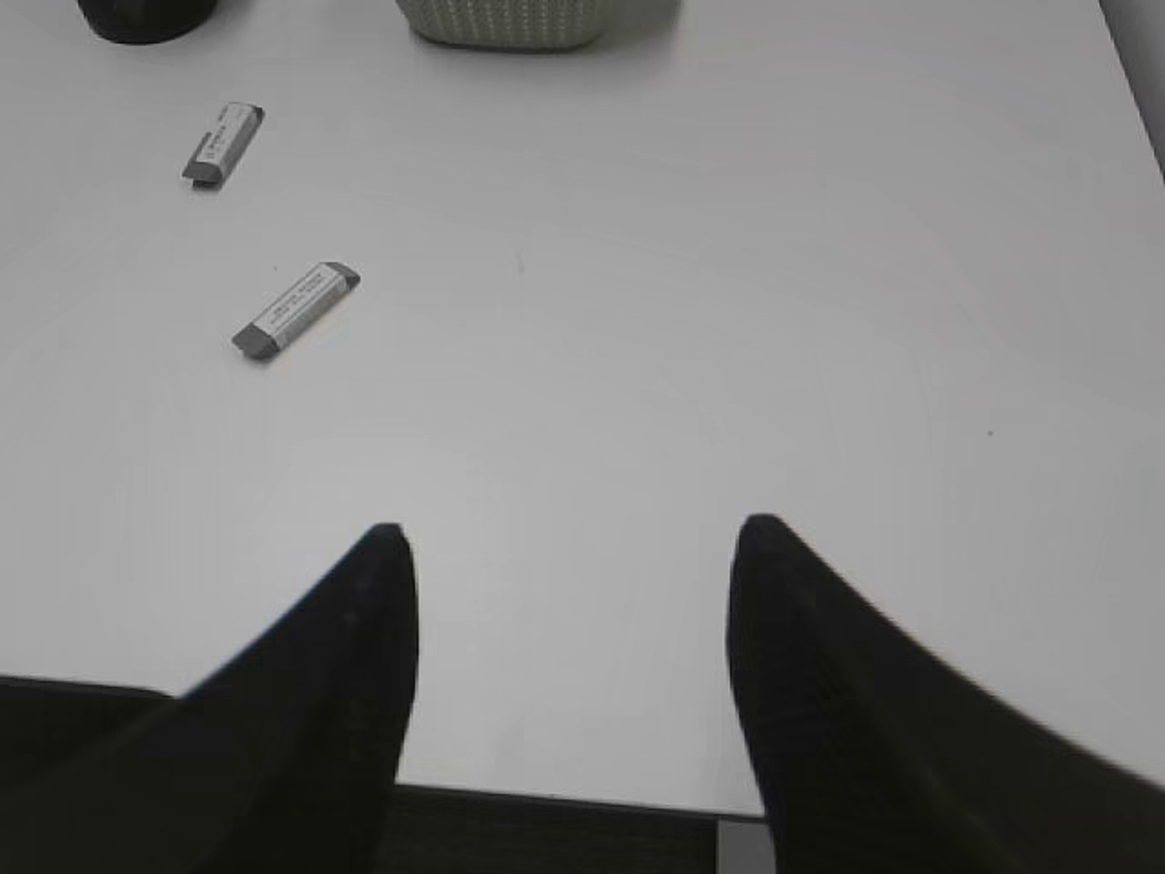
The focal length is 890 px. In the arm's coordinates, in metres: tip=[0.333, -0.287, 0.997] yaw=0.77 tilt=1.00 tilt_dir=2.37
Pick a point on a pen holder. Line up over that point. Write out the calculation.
Pen holder: at (512, 26)
Spot straight below the gripper: (599, 832)
Gap right in the picture ≈ -0.037 m
Gap up in the picture ≈ 0.398 m
Picture right, in the arm's axes = (cos(yaw), sin(yaw)) = (cos(0.77), sin(0.77)) = (0.718, 0.696)
Picture up, in the arm's axes = (-sin(yaw), cos(yaw)) = (-0.696, 0.718)
Move = gap right × picture right + gap up × picture up = -0.037 × (0.718, 0.696) + 0.398 × (-0.696, 0.718) = (-0.304, 0.260) m
New position = tip + move = (0.333, -0.287) + (-0.304, 0.260) = (0.029, -0.027) m
Distance to move = √((-0.304)² + 0.260²) = 0.400 m
Lined up already (within 0.02 m)? 0.400 ≥ 0.02, so no
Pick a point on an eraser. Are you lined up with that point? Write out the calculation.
Eraser: at (228, 137)
Spot straight below the gripper: (599, 832)
Gap right in the picture ≈ -0.183 m
Gap up in the picture ≈ 0.325 m
Picture right, in the arm's axes = (cos(yaw), sin(yaw)) = (cos(0.77), sin(0.77)) = (0.718, 0.696)
Picture up, in the arm's axes = (-sin(yaw), cos(yaw)) = (-0.696, 0.718)
Move = gap right × picture right + gap up × picture up = -0.183 × (0.718, 0.696) + 0.325 × (-0.696, 0.718) = (-0.358, 0.106) m
New position = tip + move = (0.333, -0.287) + (-0.358, 0.106) = (-0.025, -0.181) m
Distance to move = √((-0.358)² + 0.106²) = 0.373 m
Lined up (within 0.02 m)? 0.373 ≥ 0.02, so no
